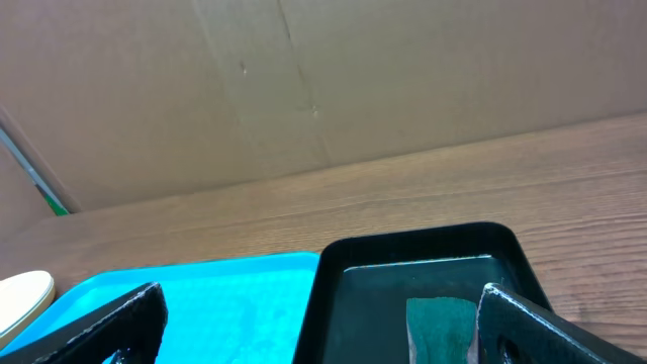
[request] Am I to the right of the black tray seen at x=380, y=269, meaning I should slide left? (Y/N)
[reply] N
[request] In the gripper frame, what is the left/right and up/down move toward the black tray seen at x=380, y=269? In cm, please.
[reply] 6.4 centimeters right, then 16.6 centimeters down
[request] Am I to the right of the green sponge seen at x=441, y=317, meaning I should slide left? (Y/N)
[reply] N
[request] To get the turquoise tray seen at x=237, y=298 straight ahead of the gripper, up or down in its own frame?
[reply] Down
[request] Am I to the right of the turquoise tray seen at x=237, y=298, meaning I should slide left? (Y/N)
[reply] Y
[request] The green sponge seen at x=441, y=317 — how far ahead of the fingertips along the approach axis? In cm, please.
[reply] About 11.4 centimeters
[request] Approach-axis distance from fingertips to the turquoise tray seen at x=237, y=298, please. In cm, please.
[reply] About 22.1 centimeters
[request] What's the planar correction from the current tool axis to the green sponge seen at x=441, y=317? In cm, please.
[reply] 9.3 centimeters right, then 13.0 centimeters down
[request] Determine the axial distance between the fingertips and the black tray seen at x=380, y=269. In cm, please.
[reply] About 21.4 centimeters
